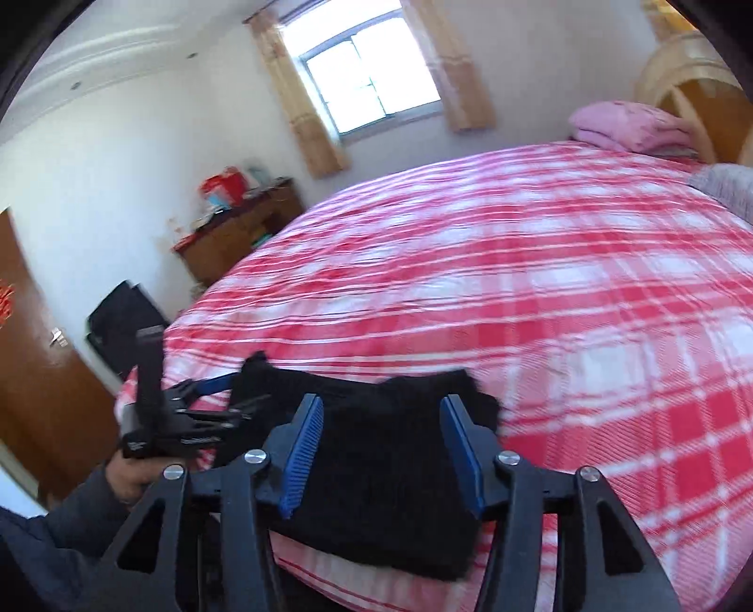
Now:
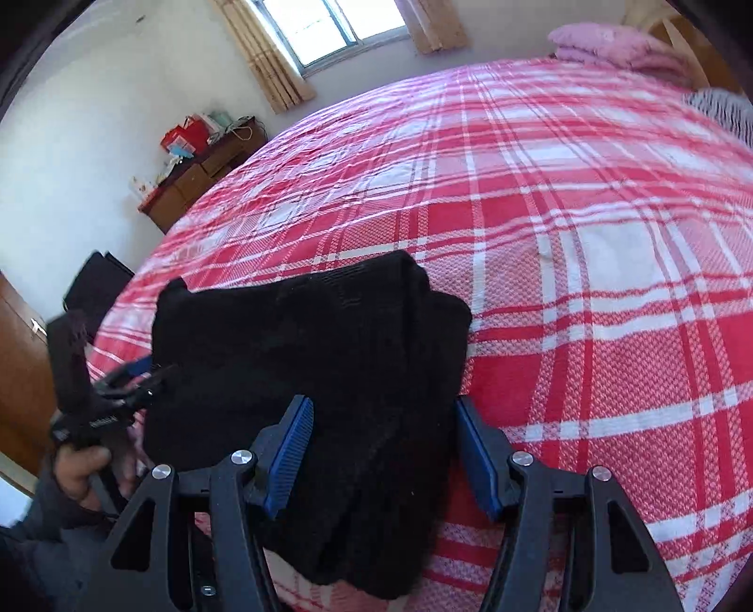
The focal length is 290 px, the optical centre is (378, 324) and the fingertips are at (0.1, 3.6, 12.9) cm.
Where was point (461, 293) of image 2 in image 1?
[498, 393]
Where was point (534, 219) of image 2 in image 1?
[550, 341]
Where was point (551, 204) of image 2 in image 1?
[563, 328]
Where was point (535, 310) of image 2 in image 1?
[546, 406]
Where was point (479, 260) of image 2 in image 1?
[511, 371]
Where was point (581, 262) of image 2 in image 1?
[578, 375]
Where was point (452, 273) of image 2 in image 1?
[492, 379]
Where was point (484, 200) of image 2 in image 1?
[515, 323]
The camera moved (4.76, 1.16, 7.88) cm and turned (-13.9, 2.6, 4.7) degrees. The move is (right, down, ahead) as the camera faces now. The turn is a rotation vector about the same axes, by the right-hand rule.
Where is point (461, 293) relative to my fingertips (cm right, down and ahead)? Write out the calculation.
Match in image 1: (498, 393)
Lens distortion: too large to triangulate
Depth ≈ 14.4 cm
Right of the camera ≈ 4.3 cm
Down from the camera ≈ -1.6 cm
Offset = (right, down, depth) − fingertips = (4.3, -1.6, 14.4) − (0.1, 3.6, 12.9) = (4.2, -5.2, 1.5) cm
Would the fingertips close on that exact spot? no
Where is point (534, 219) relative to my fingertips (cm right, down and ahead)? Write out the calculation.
Match in image 1: (550, 341)
Lens distortion: too large to triangulate
Depth ≈ 14.6 cm
Right of the camera ≈ 9.3 cm
Down from the camera ≈ -6.2 cm
Offset = (right, down, depth) − fingertips = (9.3, -6.2, 14.6) − (0.1, 3.6, 12.9) = (9.2, -9.8, 1.7) cm
Would the fingertips close on that exact spot? no
